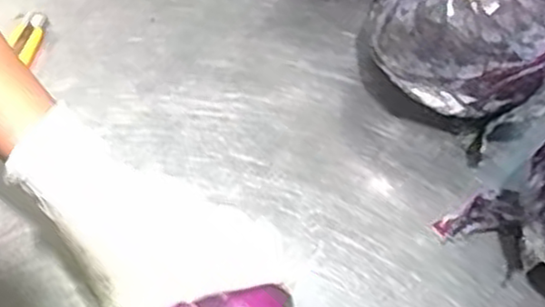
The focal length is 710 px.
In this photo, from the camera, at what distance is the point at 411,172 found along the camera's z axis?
0.605 meters

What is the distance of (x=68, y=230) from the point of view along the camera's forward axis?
0.368m

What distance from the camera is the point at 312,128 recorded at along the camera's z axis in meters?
0.612

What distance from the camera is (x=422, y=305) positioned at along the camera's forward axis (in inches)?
21.64

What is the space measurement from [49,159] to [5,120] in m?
0.032

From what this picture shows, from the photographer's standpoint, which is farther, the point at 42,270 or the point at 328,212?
the point at 328,212

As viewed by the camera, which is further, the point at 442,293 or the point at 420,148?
the point at 420,148

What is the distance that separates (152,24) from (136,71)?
0.182 ft

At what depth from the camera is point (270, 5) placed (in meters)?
0.670

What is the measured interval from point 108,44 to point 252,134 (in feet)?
0.509

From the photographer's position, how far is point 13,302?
19.36 inches

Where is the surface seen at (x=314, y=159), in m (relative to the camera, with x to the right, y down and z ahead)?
(0.031, 0.003, 0.597)

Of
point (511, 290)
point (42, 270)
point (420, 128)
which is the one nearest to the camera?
point (42, 270)

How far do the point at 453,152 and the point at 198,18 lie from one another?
24.4 cm

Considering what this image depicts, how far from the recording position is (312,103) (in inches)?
24.54

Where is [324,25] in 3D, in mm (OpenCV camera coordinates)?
(46, -119, 669)

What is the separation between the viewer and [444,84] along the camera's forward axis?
55.5 cm

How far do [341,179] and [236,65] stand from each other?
13.4 centimetres

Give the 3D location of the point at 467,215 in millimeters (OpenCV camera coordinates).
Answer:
(141, 44, 586)

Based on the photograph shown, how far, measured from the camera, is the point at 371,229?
1.883ft

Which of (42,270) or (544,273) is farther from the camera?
(544,273)

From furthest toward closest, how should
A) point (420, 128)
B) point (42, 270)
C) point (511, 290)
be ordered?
point (420, 128)
point (511, 290)
point (42, 270)

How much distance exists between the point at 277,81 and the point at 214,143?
85 mm
